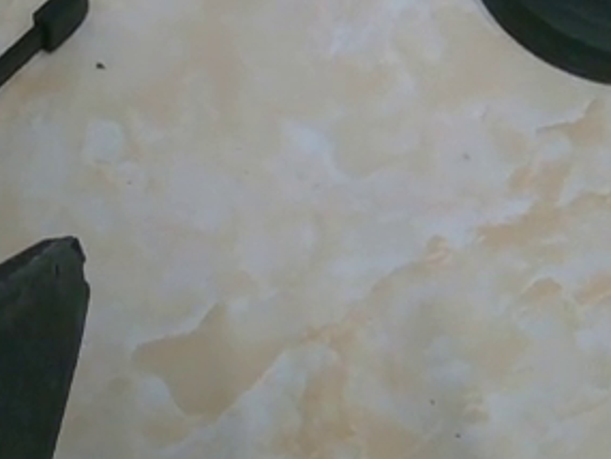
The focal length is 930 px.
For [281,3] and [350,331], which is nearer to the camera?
[350,331]

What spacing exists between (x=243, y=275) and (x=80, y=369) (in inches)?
2.13

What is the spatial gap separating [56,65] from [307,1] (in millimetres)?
89

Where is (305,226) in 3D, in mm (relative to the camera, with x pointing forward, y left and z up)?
(293, 0, 2)

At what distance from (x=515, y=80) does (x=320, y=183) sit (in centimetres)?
8.0

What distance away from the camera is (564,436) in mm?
273

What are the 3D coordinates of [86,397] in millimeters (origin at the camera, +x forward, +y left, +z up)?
(269, 61, -47)

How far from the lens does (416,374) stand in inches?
10.91

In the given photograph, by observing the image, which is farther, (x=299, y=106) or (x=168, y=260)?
(x=299, y=106)

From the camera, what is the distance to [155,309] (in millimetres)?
280

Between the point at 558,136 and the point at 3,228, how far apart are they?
0.598 ft

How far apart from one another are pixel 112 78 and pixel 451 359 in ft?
0.467

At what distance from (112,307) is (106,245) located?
20 millimetres

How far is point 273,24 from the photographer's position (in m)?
0.320

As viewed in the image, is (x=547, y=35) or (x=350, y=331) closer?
(x=350, y=331)

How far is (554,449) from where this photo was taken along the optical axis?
27.2 cm

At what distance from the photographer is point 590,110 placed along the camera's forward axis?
1.034 feet

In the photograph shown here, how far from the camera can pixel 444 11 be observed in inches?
12.88

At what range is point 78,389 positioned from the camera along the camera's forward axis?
0.270 m

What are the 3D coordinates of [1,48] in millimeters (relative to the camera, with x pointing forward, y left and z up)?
(309, 102, 61)

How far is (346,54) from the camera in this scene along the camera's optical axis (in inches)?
12.50
